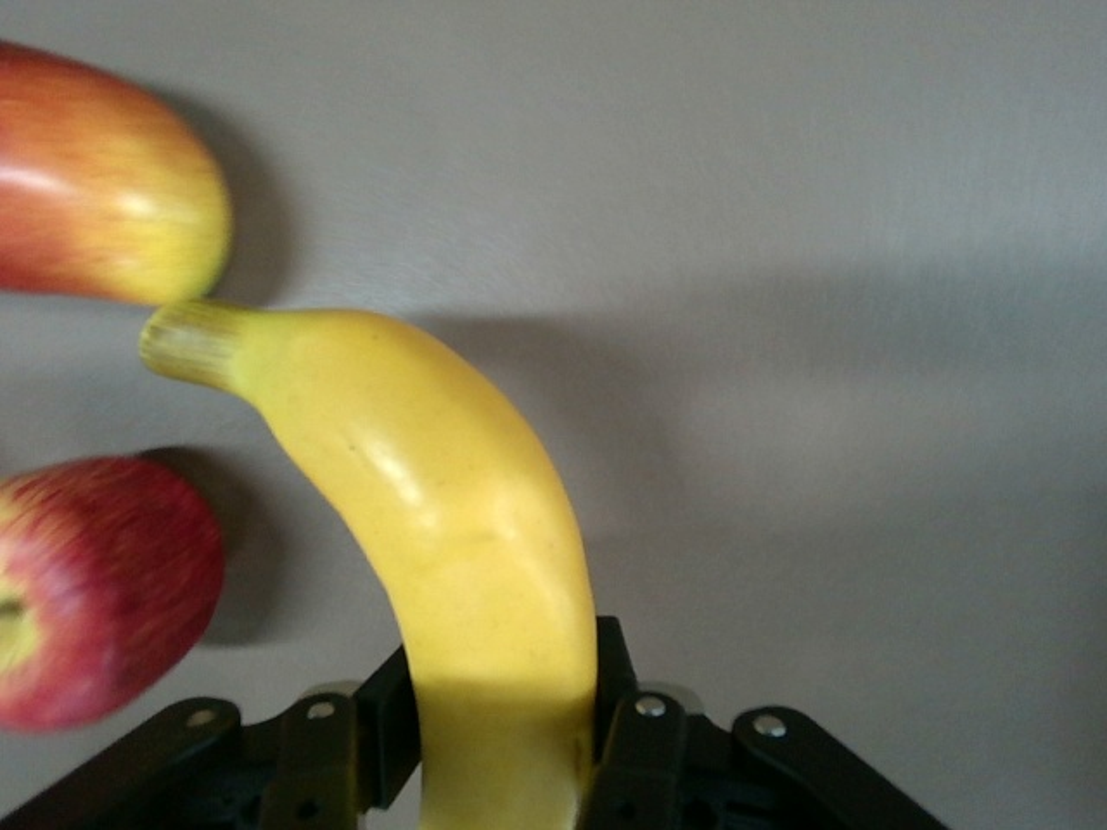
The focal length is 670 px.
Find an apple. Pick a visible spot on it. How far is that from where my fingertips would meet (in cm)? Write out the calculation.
Where the fingertips would meet: pixel (516, 675), depth ≈ 16.4 cm
Apple: pixel (109, 536), depth ≈ 17.5 cm
Ahead = object depth − fingertip depth = 17.5 − 16.4 = 1.1 cm
Right of the fingertips ≈ -10.8 cm
Down from the fingertips ≈ -3.2 cm
Straight-line distance = √(ahead² + right² + down²) = √(1.1² + (-10.8)² + (-3.2)²) = 11.3 cm
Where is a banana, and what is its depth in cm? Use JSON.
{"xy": [443, 485], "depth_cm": 10.6}
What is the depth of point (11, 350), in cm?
22.3
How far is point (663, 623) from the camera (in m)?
0.21
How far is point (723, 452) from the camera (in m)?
0.20
